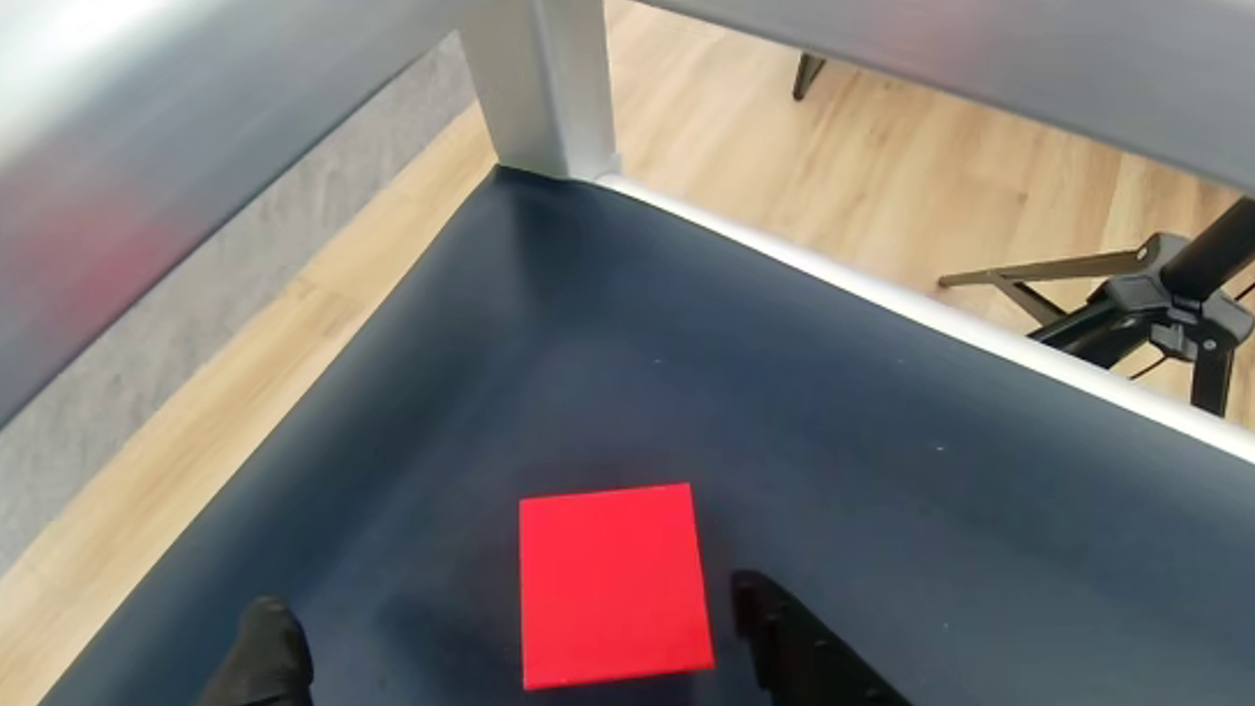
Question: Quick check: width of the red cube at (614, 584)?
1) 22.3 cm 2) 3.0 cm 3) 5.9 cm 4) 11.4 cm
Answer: 2

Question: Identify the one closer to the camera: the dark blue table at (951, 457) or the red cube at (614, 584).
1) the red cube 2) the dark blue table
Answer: 1

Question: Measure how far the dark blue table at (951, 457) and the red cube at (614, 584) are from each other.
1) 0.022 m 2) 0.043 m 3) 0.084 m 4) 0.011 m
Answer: 3

